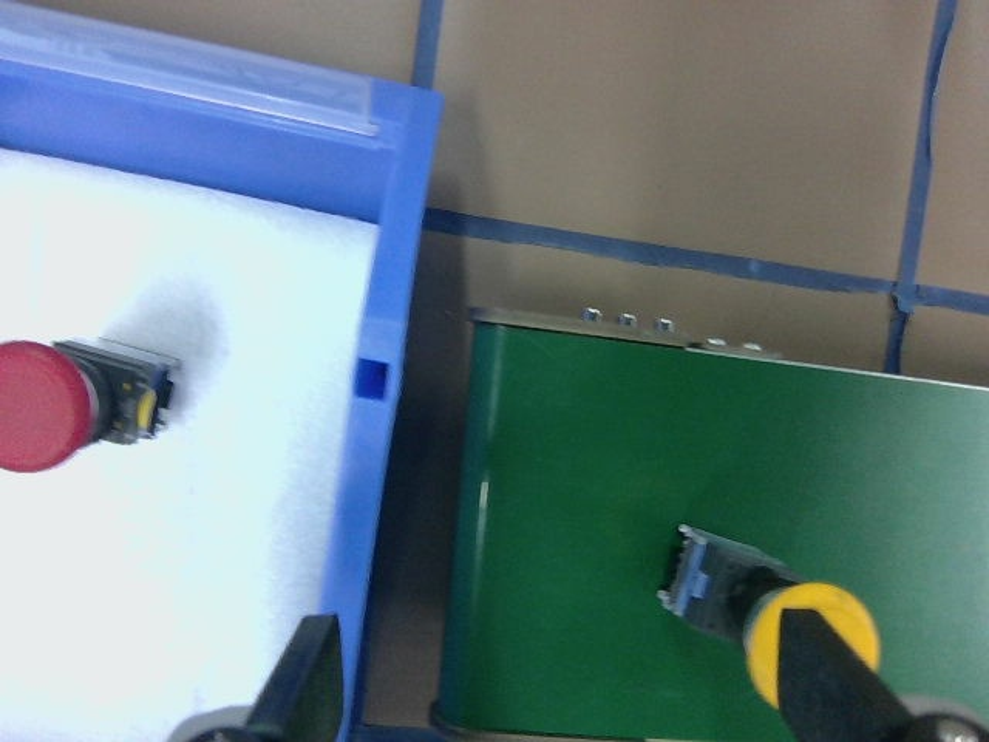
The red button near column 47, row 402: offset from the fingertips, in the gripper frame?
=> It's 14.2 cm left, 4.4 cm up and 4.9 cm forward.
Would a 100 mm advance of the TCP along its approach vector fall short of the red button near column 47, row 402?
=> no
